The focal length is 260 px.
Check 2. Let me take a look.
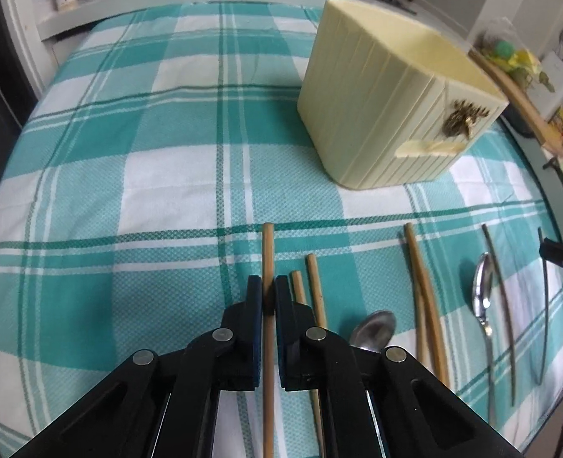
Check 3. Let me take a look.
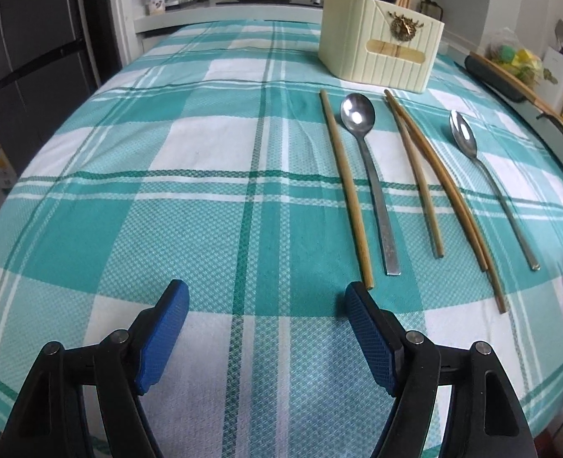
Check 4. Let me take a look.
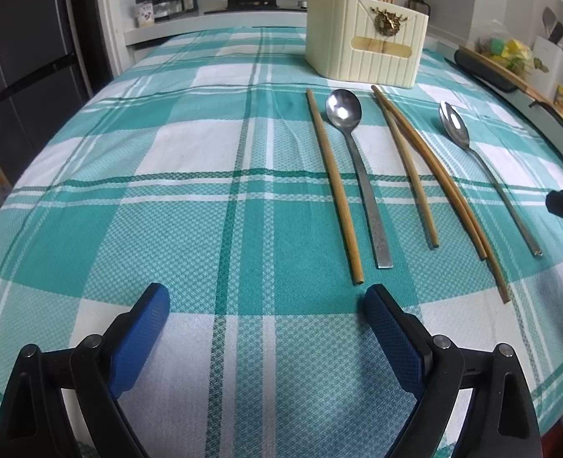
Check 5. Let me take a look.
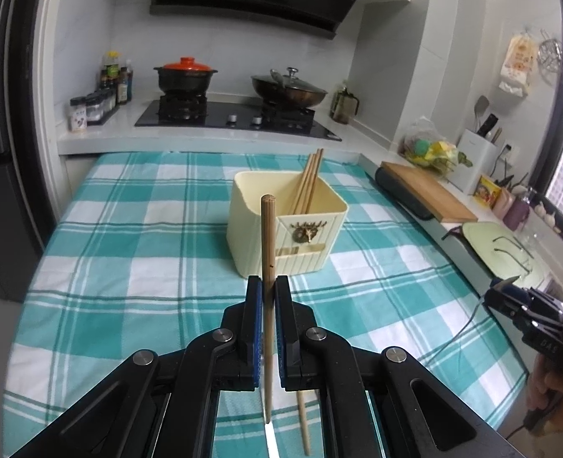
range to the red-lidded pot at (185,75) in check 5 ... 73.6 centimeters
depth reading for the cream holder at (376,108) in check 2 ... 14.3 centimeters
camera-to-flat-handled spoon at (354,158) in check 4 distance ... 18.4 centimeters
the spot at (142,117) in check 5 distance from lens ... 73.2 centimeters
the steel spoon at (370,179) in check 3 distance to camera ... 17.6 centimeters
